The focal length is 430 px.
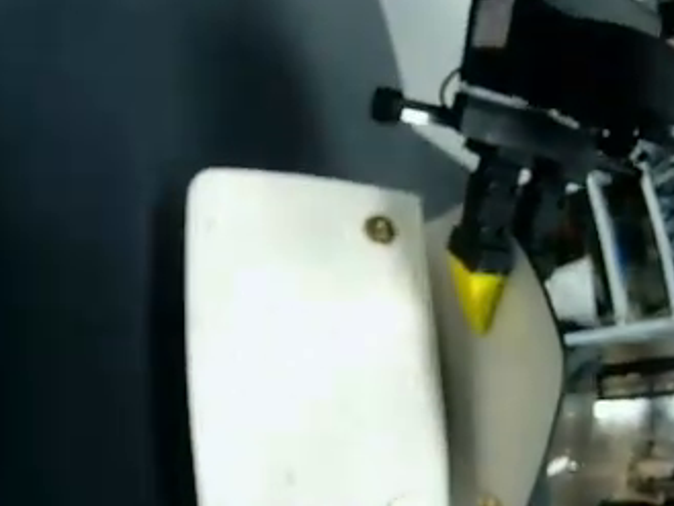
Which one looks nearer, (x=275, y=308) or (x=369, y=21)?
(x=275, y=308)

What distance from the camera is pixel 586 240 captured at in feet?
8.48

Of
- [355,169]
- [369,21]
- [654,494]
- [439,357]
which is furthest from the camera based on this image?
[654,494]

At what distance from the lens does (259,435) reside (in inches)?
6.66

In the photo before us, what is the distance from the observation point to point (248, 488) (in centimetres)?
15.8

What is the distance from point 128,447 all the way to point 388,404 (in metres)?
0.13

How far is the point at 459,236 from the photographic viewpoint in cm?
20.1

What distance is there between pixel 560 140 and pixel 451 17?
411 millimetres

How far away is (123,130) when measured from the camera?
0.24 metres

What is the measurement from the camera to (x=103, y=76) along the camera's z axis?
0.23 metres

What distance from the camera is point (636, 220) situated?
2.35m

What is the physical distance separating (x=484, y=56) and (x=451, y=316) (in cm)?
14.1

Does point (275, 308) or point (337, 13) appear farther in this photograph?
point (337, 13)

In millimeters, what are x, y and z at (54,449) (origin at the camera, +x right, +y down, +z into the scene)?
(-132, 84, 155)

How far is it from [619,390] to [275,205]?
321.3 cm

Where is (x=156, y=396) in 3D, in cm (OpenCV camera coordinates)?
(-9.4, 7.1, 20.3)

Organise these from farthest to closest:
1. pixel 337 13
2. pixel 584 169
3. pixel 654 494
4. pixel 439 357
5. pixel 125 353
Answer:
pixel 654 494 > pixel 337 13 > pixel 439 357 > pixel 125 353 > pixel 584 169

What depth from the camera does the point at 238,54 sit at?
329 mm

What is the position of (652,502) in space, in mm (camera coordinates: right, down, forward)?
(2825, 1950, 2587)

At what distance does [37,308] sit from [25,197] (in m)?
0.06

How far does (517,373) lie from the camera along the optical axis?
18.7 centimetres

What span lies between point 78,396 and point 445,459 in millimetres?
192

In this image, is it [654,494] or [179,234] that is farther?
[654,494]
